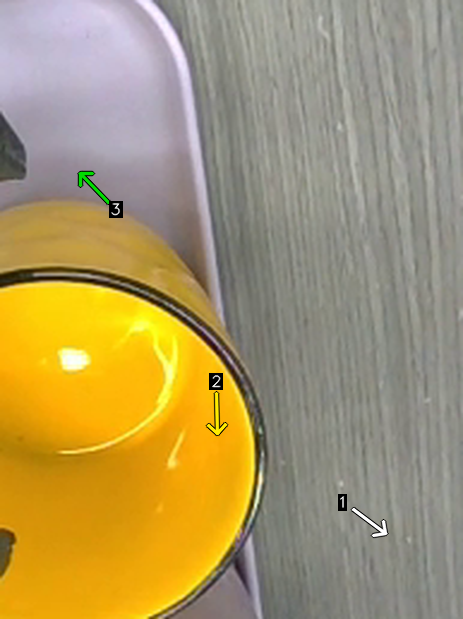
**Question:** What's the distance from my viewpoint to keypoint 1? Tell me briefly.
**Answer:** 31.3cm, roughly.

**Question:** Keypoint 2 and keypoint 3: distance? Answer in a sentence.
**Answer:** I get 8.3cm.

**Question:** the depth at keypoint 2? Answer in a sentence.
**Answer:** It's roughly 22.6cm from the lens.

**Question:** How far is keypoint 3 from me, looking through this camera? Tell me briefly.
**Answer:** 25.7cm or so.

